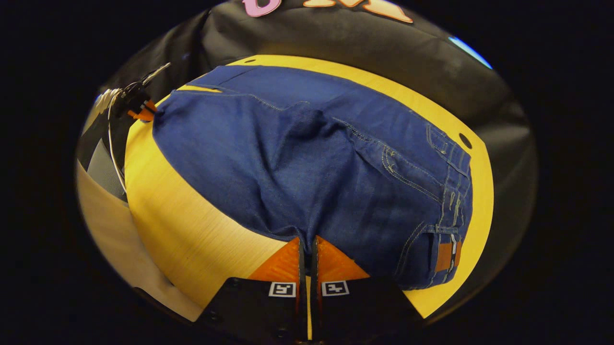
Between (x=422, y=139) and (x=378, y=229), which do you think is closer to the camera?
(x=378, y=229)

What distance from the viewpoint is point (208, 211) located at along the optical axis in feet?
0.529

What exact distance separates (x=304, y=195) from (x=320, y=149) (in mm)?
70

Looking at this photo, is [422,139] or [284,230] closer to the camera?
[284,230]

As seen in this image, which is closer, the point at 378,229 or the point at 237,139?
the point at 378,229

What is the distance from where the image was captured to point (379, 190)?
0.165 m

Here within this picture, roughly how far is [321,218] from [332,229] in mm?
18

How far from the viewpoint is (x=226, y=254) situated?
0.138 metres

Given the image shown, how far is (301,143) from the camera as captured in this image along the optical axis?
19.3cm

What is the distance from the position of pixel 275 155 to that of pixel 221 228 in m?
0.122

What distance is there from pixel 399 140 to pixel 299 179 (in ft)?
0.552

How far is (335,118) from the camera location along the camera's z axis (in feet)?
0.683

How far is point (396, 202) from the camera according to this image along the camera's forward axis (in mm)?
158

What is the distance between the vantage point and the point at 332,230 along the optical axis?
0.146 metres

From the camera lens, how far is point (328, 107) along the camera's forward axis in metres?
0.230

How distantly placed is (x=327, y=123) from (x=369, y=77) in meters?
0.317

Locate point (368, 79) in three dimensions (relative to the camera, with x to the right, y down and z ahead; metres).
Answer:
(0.171, -0.308, 0.323)

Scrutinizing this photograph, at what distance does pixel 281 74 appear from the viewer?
0.297 meters

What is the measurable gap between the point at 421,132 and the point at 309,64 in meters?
0.400

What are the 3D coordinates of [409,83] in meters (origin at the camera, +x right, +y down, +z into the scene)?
(0.317, -0.329, 0.307)

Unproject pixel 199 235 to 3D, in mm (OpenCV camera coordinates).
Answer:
(-137, 86, 145)
